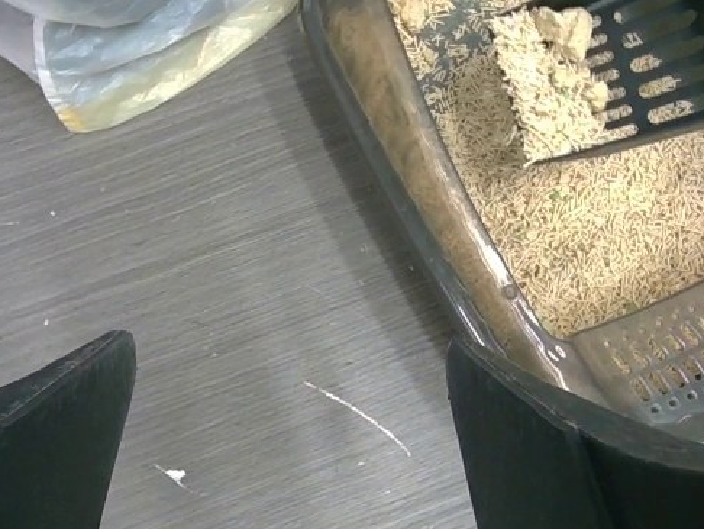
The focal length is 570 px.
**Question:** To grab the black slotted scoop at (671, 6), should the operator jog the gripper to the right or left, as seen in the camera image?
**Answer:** Right

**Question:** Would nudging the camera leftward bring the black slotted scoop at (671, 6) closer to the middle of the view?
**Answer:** No

